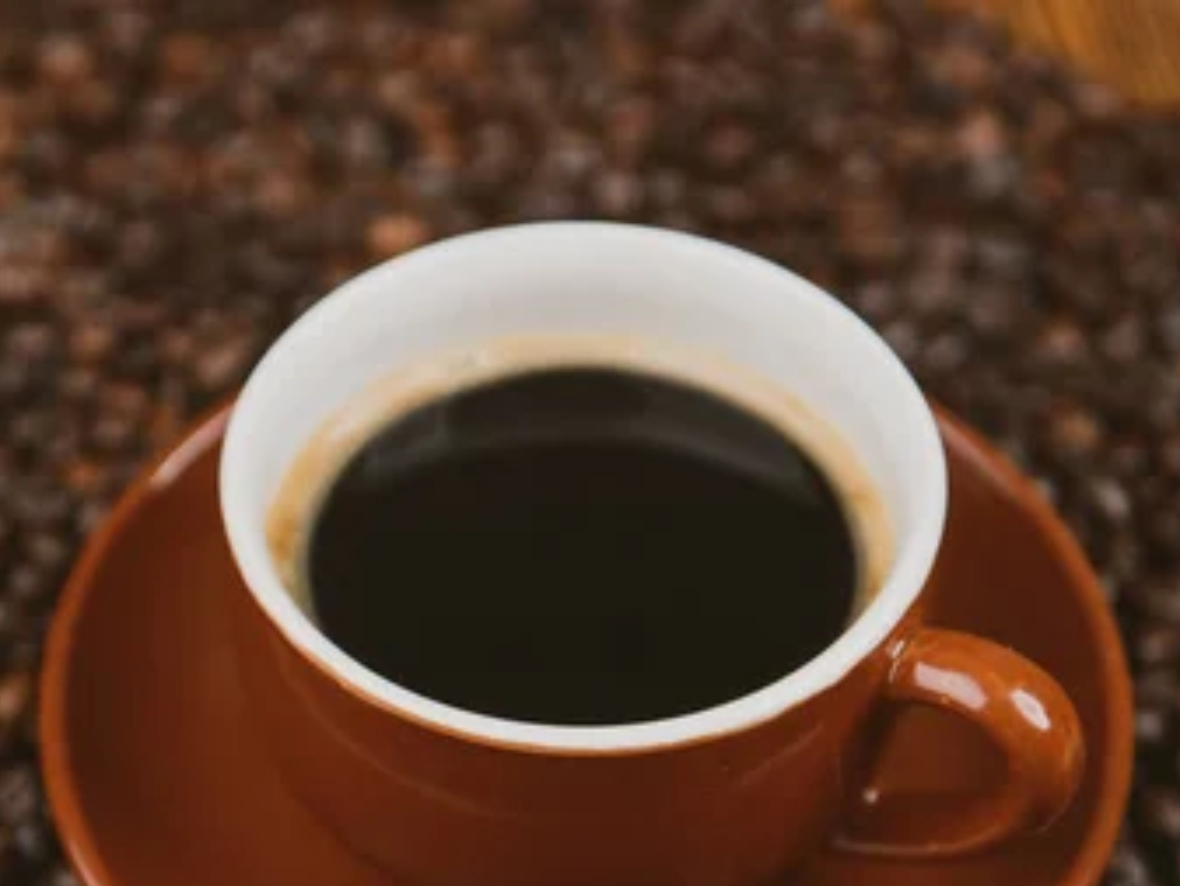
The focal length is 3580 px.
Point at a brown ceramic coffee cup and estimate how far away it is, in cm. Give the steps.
Position in the image: (649, 772)
Opposite edges: (250, 379), (1013, 835)
Size in the image = √((1013 - 250)² + (835 - 379)²) = 889 px
Real size ≈ 10.4 cm
Distance from the camera = focal length · real size / size in the image = 3580 · 10.4 / 889 = 41.9 cm
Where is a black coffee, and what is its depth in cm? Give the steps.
Position in the image: (582, 551)
Opposite edges: (309, 544), (856, 551)
Size in the image = √((856 - 309)² + (551 - 544)²) = 547 px
Real size ≈ 6.6 cm
Distance from the camera = focal length · real size / size in the image = 3580 · 6.6 / 547 = 43.2 cm
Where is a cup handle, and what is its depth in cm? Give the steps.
Position in the image: (1003, 723)
Opposite edges: (908, 856), (1027, 663)
Size in the image = √((1027 - 908)² + (856 - 663)²) = 227 px
Real size ≈ 2.6 cm
Distance from the camera = focal length · real size / size in the image = 3580 · 2.6 / 227 = 41.0 cm
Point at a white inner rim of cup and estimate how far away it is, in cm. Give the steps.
Position in the image: (586, 302)
Opposite edges: (236, 400), (936, 435)
Size in the image = √((936 - 236)² + (435 - 400)²) = 701 px
Real size ≈ 8.5 cm
Distance from the camera = focal length · real size / size in the image = 3580 · 8.5 / 701 = 43.4 cm
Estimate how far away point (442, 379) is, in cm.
44.5
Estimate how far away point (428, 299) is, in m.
0.44
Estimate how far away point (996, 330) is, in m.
0.57
